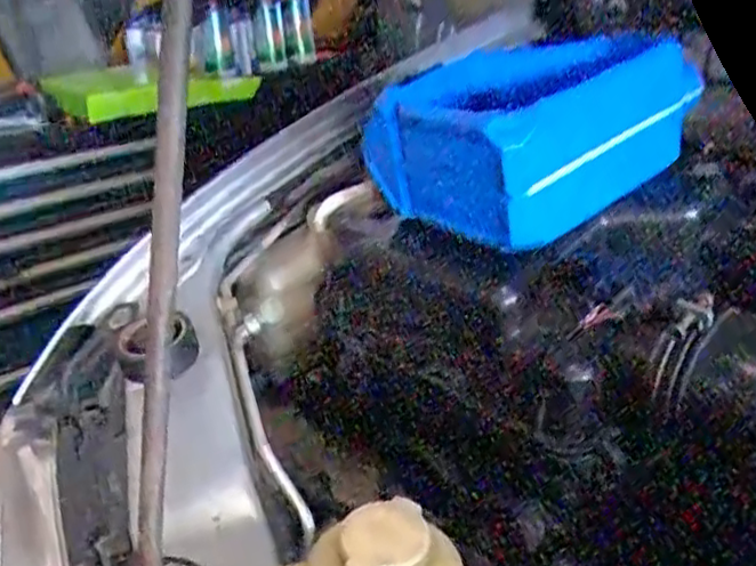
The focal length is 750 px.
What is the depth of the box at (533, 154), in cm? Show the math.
Opposite edges: (362, 138), (702, 92)
True span: about 25.4 cm
Apparent span = sqrt((702 - 362)^2 + (138 - 92)^2) = 343 px
Distance from the camera = focal length * true span / apparent span = 750 * 25.4 / 343 = 55.5 cm
